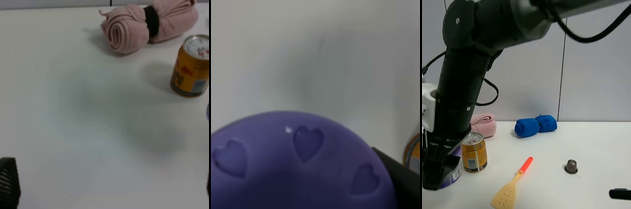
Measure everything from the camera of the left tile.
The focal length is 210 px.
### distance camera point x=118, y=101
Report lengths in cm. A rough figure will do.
43 centimeters.

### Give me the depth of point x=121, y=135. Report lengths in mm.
380 millimeters.

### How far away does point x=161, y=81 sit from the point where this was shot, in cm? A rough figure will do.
46 centimeters.

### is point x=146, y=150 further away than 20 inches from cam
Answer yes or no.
No.

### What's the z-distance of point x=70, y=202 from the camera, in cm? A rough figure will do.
32 centimeters.

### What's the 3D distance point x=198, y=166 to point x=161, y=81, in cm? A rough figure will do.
18 centimeters.

